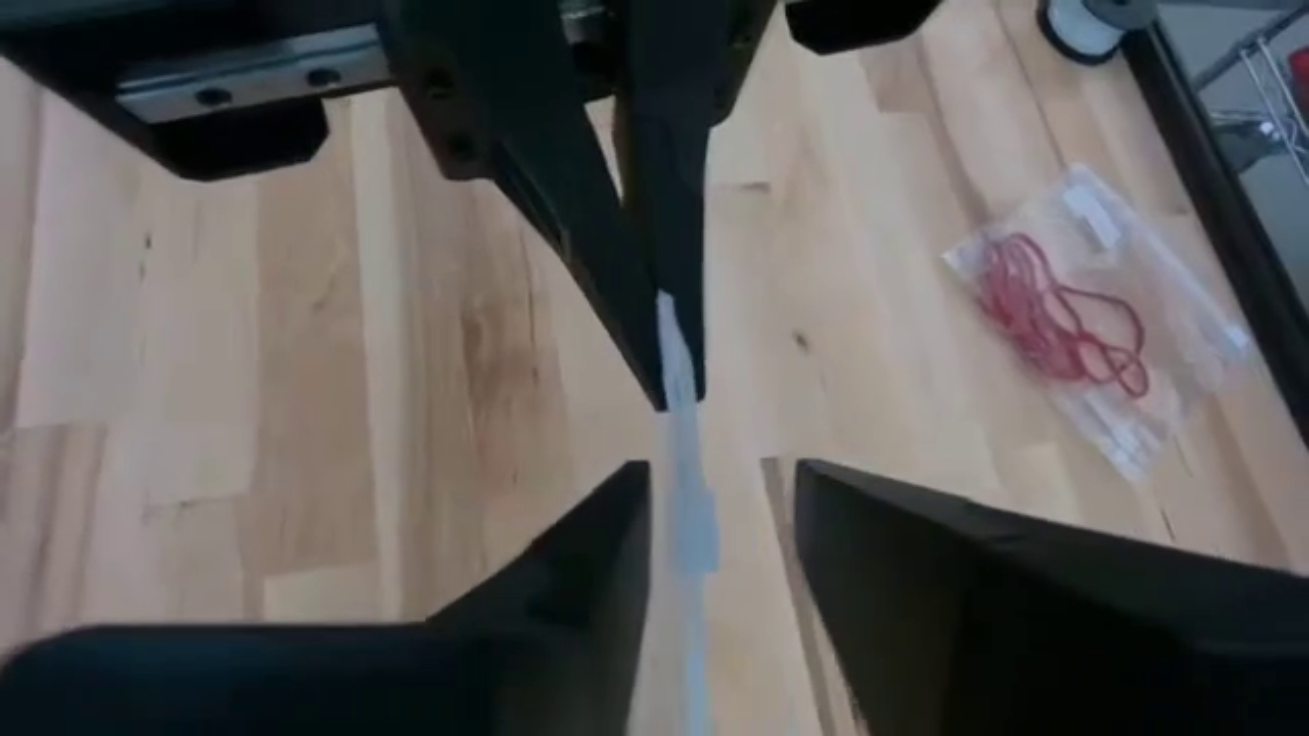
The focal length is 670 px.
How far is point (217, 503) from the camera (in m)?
0.268
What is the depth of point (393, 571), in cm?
27.5
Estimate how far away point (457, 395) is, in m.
0.304
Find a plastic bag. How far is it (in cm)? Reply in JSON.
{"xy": [1115, 328], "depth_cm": 40.2}
